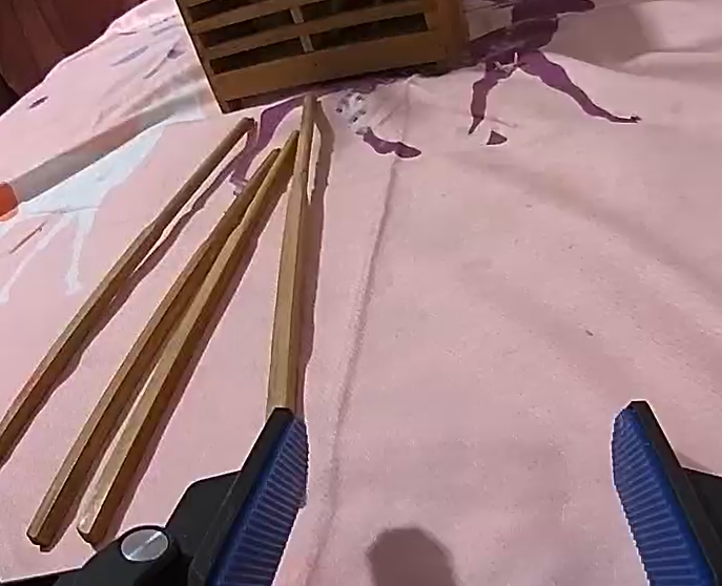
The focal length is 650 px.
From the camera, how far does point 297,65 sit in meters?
0.33

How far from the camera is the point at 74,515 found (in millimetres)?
163

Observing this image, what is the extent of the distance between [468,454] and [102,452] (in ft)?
0.36

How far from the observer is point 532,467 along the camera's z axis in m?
0.13

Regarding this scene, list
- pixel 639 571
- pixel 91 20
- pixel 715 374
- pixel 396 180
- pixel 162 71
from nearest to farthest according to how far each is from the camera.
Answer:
1. pixel 639 571
2. pixel 715 374
3. pixel 396 180
4. pixel 162 71
5. pixel 91 20

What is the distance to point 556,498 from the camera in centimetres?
12.2

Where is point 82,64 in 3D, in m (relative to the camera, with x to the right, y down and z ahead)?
(-0.323, -0.248, 0.652)

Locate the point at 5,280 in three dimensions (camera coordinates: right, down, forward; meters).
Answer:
(-0.181, -0.003, 0.292)

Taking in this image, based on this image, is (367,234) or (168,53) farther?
(168,53)

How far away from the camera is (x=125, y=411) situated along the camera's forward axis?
0.19 m

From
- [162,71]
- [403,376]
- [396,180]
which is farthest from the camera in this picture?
[162,71]

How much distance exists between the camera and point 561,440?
0.13m

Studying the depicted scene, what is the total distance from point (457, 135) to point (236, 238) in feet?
0.31

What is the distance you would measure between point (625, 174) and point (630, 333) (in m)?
0.07

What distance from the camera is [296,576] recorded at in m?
0.13

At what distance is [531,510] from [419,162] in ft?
0.49

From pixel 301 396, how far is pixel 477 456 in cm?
5.3

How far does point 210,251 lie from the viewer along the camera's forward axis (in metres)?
0.24

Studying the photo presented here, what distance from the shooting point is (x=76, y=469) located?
0.572 feet

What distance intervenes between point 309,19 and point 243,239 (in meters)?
0.14

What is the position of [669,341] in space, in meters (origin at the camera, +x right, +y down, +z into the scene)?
(0.072, 0.012, 0.139)

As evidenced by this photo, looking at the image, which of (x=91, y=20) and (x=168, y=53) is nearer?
(x=168, y=53)
